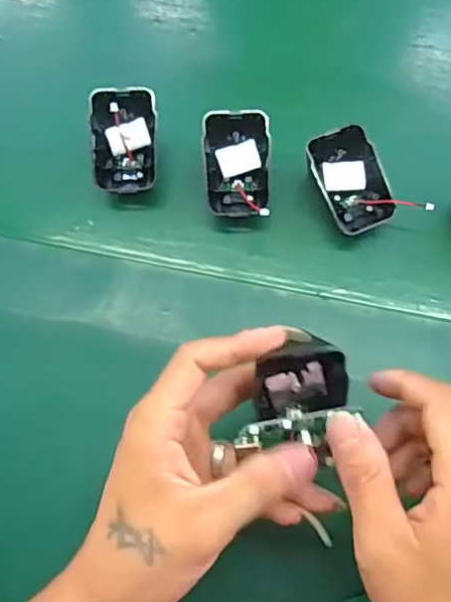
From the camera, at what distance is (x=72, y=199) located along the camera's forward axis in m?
0.423

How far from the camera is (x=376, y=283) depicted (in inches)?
15.16

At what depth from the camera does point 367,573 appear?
240 millimetres

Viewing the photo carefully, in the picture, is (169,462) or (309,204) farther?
(309,204)

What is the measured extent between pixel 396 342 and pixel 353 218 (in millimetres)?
90

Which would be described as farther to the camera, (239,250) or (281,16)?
(281,16)

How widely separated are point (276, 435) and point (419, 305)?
162 millimetres

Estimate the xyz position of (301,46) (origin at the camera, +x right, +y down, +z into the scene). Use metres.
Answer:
(0.062, -0.203, 0.456)

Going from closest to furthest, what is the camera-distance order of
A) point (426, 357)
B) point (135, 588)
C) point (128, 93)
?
point (135, 588) → point (426, 357) → point (128, 93)

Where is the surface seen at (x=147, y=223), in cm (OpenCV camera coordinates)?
(-5.4, -5.5, 41.4)

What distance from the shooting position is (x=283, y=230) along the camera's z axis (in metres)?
0.407

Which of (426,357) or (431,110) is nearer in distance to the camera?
(426,357)

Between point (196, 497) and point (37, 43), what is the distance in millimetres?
385

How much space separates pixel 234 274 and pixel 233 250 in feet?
0.081

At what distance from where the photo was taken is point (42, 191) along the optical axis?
1.400ft

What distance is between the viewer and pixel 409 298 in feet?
1.252

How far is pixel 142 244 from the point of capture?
0.404 metres

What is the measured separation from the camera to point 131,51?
0.456 meters

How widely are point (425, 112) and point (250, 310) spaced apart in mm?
214

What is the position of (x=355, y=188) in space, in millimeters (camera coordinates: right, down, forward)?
(90, -77, 390)

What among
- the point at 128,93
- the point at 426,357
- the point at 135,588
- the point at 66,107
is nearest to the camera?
the point at 135,588

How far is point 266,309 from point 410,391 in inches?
4.93

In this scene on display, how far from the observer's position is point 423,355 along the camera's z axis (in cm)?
35.9
